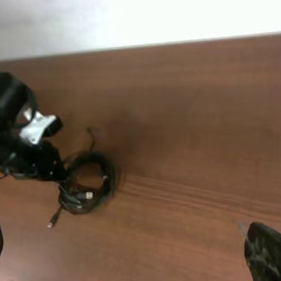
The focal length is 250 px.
### How much left-right adjustment before the fingers are lined up with the coil at (85, 183) in cm? Return JSON. Use signs: + is right.
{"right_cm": -9}

### What's the approach-axis offset to the coil at (85, 183) from the fingertips in cm? Return JSON.
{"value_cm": 37}

